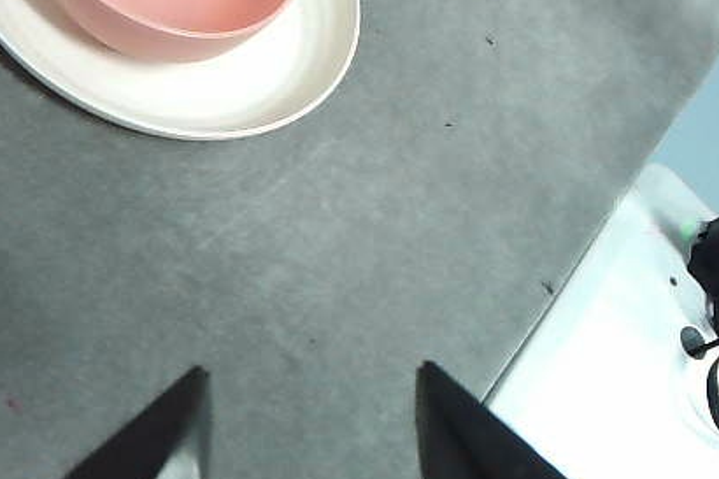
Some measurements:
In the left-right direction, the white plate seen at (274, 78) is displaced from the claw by 2 centimetres to the left.
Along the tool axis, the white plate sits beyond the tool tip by 30 centimetres.
